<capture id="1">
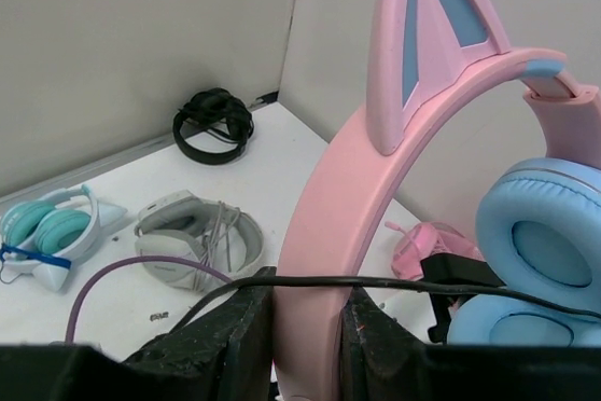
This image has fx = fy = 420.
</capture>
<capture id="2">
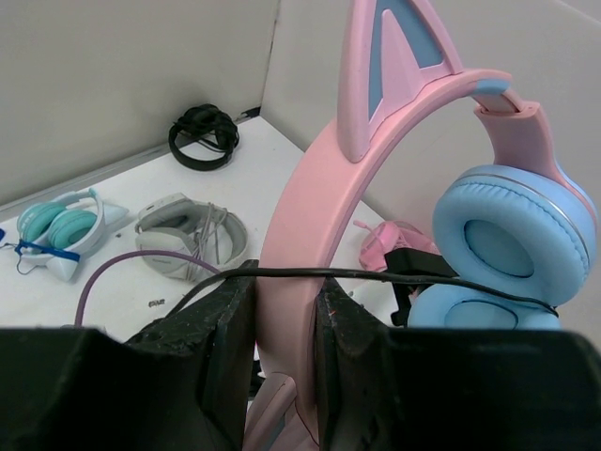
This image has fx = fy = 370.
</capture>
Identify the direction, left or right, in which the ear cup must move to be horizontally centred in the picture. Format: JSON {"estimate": "right"}
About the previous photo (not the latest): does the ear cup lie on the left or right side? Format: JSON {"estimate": "left"}
